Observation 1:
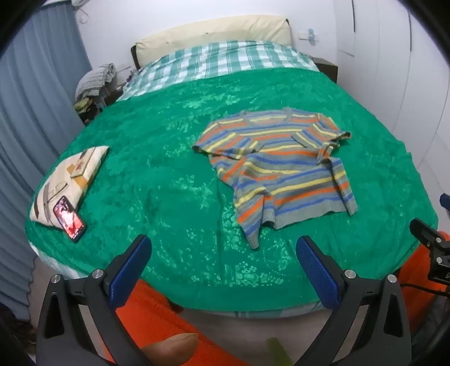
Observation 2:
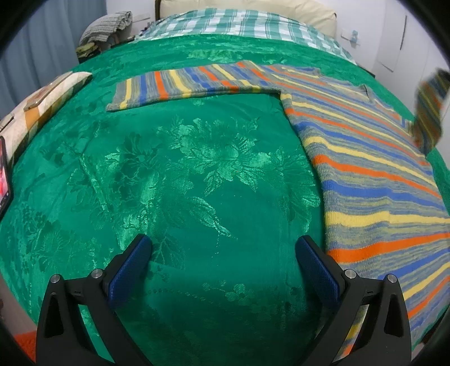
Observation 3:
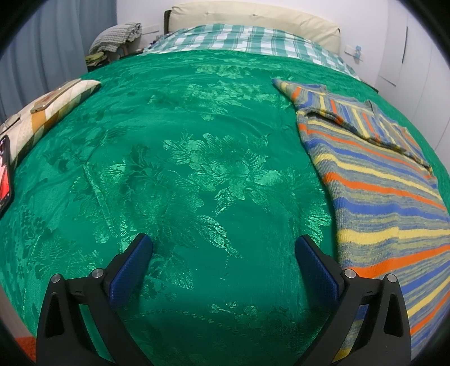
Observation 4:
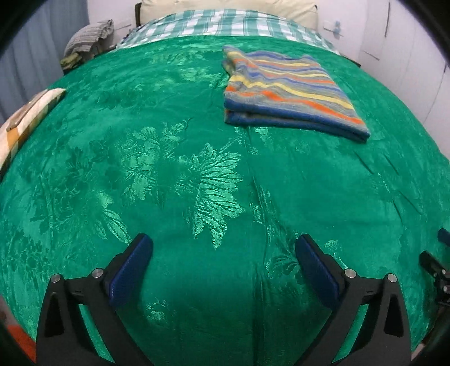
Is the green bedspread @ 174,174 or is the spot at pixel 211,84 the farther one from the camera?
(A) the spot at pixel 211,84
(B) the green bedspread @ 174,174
(A) the spot at pixel 211,84
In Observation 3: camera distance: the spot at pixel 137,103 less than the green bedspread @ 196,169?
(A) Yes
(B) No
(B) No
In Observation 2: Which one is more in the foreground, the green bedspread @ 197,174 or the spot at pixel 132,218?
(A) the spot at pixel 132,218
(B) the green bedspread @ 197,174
(A) the spot at pixel 132,218
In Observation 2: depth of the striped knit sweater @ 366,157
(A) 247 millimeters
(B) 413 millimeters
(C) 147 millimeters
(C) 147 millimeters
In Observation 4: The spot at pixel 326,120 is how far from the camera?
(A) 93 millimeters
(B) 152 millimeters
(B) 152 millimeters
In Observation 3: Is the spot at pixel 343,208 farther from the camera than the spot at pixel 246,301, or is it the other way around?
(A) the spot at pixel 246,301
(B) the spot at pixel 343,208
(B) the spot at pixel 343,208
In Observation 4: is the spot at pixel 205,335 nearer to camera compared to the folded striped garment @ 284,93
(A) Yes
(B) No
(A) Yes
